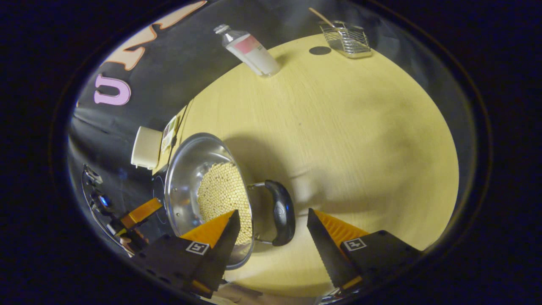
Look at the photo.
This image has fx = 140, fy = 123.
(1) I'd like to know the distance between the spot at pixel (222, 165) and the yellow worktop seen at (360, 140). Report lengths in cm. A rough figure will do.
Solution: Roughly 26cm in a straight line.
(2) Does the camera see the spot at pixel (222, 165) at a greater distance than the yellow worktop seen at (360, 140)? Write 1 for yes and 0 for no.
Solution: 1
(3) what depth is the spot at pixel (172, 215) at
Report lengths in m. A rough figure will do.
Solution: Around 0.24m.
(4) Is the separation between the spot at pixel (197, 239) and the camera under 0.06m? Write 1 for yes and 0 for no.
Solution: 0
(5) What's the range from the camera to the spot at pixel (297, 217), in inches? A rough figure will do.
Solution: Its depth is about 7in.
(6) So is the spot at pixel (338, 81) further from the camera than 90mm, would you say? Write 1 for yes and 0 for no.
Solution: 1
